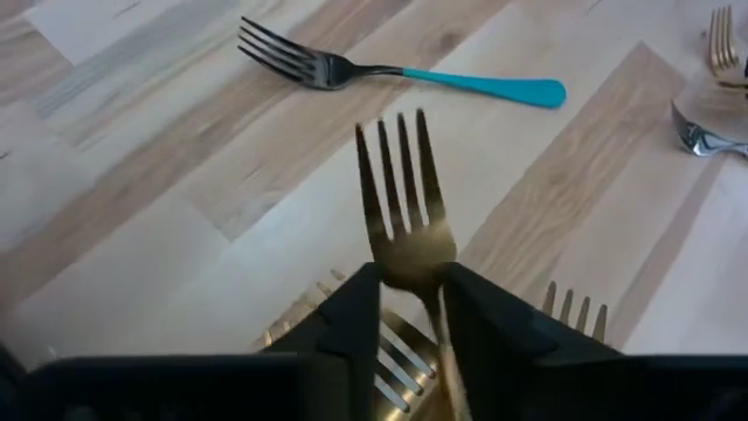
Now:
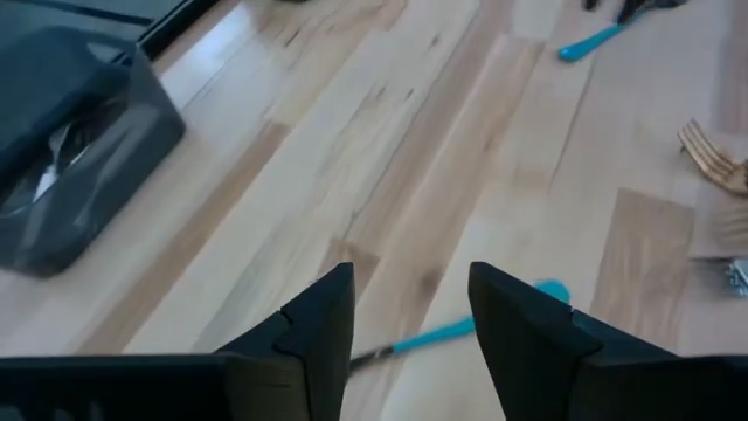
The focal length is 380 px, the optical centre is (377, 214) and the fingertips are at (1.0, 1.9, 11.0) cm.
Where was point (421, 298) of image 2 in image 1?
[438, 49]
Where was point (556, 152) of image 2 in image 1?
out of view
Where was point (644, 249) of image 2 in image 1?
[636, 92]
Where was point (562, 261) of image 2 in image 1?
[570, 70]
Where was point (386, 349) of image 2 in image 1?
[396, 70]
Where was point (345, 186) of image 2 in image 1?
out of view
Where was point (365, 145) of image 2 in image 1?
out of view
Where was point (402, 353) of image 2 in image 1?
[410, 80]
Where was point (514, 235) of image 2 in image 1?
[538, 37]
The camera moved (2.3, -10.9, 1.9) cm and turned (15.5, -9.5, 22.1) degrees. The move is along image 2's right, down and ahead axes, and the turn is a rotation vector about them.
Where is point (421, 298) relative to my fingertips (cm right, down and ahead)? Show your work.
In image 1: (438, 49)
Lens distortion: small
Without the rotation = (438, 49) rotated by (-15.5, 9.5, -22.1) degrees = (451, 134)
Parallax in y = 134 - 298 = -164 px
Pixels from centre = 134 - 214 = -80 px
Depth = (focal length * move down - pixels from centre * move ahead) / parallax = (380 * (-10.9) - (-80) * 1.9) / (-164) = (-4142 - (-152)) / (-164) = -3990 / (-164) = 24.3 cm
Right of the camera = (x - centre x) * depth / focal length = (421 - 377) * 24.3 / 380 = 2.8 cm
Down from the camera = (y - centre y) * depth / focal length = (298 - 214) * 24.3 / 380 = 5.4 cm
Offset = (right, down, depth) - fingertips = (2.8, 5.4, 24.3) - (1.0, 1.9, 11.0) = (1.8, 3.5, 13.3) cm
Would closing now pinch that exact spot? no
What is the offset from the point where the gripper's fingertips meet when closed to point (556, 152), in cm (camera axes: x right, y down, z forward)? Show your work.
In image 1: out of view, so can't triangulate
Depth: about 28.5 cm
Right of the camera = (x - centre x) * depth / focal length = (556 - 377) * 28.5 / 380 = 13.4 cm
Down from the camera = (y - centre y) * depth / focal length = (152 - 214) * 28.5 / 380 = -4.7 cm
Offset = (right, down, depth) - fingertips = (13.4, -4.7, 28.5) - (1.0, 1.9, 11.0) = (12.4, -6.6, 17.5) cm
Would closing now pinch that exact spot? no
